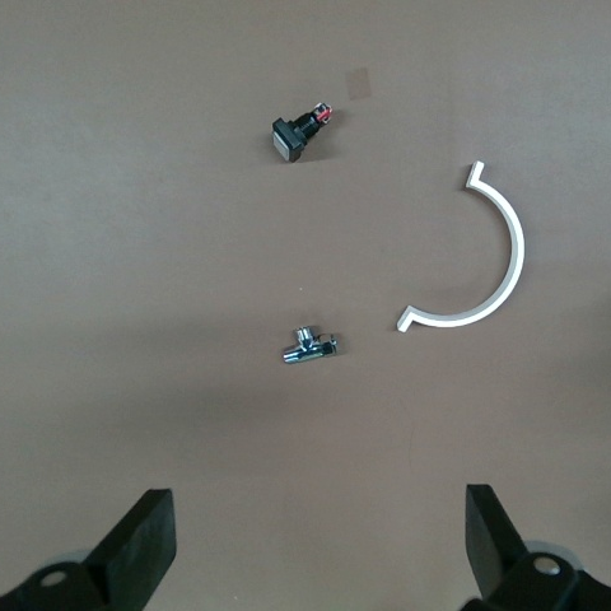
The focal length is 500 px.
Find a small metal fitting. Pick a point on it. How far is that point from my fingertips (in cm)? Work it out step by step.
Where the fingertips would meet: pixel (323, 497), depth ≈ 16.4 cm
Small metal fitting: pixel (311, 345), depth ≈ 54.4 cm
Ahead = object depth - fingertip depth = 54.4 - 16.4 = 38.0 cm
Right of the fingertips ≈ -3.7 cm
Down from the fingertips ≈ -2.4 cm
Distance = sqrt(ahead^2 + right^2 + down^2) = sqrt(38.0^2 + (-3.7)^2 + (-2.4)^2) = 38.3 cm
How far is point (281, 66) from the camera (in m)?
0.507
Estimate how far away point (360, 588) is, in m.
0.612
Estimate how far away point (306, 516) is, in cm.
59.7
